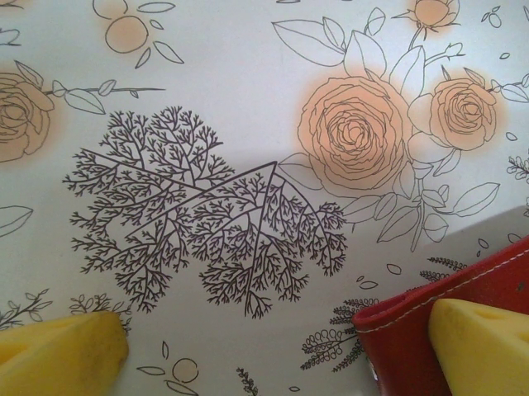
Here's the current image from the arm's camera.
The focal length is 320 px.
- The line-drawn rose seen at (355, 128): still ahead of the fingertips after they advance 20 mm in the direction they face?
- yes
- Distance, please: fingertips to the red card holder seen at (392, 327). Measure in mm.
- About 35 mm straight-line.
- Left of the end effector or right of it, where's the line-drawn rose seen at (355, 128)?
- My answer: right.
